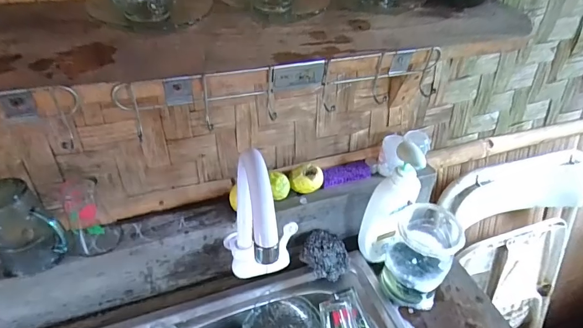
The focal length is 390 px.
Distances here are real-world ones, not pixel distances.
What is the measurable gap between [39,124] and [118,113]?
0.101 m

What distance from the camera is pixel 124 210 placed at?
0.625 meters

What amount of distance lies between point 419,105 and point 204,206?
0.450m

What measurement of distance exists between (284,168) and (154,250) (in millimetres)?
258

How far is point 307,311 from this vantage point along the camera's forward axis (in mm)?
628

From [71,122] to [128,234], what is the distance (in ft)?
0.619

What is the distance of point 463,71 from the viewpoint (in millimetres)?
755

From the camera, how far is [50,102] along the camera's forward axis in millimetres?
329

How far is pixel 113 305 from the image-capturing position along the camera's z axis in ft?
2.064

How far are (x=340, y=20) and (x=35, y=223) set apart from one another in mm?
486

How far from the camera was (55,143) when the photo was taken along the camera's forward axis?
55.1 centimetres

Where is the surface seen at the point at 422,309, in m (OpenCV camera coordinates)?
(0.222, 0.245, 0.651)

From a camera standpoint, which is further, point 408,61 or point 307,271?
point 307,271

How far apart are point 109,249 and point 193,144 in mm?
204

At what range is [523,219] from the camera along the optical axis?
1.031 meters

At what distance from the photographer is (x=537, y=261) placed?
3.339 feet

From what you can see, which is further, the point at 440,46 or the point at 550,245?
the point at 550,245

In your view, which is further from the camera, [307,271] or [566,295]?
[566,295]

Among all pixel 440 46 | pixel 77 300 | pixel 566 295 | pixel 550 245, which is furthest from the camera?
pixel 566 295

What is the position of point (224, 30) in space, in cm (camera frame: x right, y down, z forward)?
(-7.5, -15.0, 43.2)

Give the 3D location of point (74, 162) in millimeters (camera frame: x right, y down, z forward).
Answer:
(-323, -2, 576)

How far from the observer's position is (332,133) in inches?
28.02

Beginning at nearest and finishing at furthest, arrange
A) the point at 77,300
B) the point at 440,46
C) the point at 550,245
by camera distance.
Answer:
the point at 440,46
the point at 77,300
the point at 550,245
